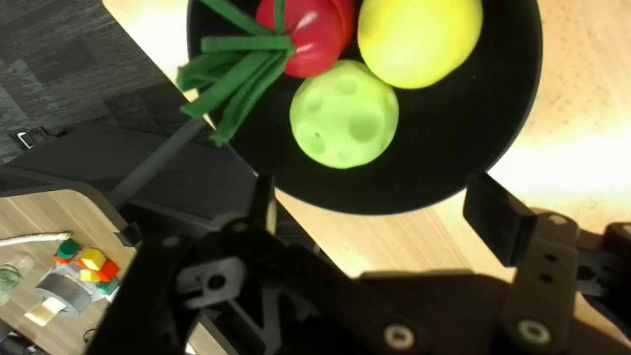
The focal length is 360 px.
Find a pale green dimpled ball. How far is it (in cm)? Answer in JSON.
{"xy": [345, 116], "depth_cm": 19.3}
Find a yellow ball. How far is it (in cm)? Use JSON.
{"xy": [418, 42], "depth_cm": 16.7}
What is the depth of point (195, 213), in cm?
117.5
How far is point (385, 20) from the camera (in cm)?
16.8
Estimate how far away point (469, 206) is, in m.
0.158
